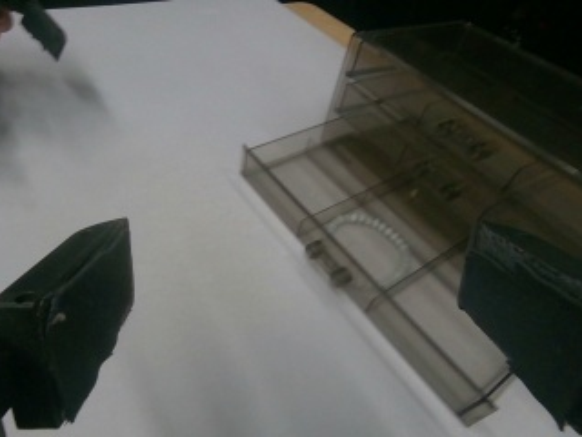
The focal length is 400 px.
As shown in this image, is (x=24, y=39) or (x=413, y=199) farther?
(x=24, y=39)

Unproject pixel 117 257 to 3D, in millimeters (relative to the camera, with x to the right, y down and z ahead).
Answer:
(-37, 8, 80)

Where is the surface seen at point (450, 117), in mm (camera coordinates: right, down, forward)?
(101, -65, 262)

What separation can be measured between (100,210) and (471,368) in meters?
0.26

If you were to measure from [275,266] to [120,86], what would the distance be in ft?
0.84

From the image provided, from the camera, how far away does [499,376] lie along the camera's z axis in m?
0.24

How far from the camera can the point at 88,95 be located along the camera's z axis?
362mm

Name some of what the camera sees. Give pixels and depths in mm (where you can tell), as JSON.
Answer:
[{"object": "drawer", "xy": [379, 264], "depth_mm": 286}, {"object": "small white beaded ring", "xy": [366, 239]}]

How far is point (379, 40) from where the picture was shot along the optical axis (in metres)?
0.31

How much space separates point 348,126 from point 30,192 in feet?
0.83

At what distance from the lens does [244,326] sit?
23.4 cm

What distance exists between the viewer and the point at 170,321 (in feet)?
0.74

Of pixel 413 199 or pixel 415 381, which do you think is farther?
pixel 413 199

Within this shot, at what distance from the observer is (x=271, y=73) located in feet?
1.48

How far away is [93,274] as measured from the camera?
72 millimetres

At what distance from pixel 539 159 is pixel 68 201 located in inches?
11.85

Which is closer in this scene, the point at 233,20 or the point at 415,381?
the point at 415,381

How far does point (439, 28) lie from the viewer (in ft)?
1.18
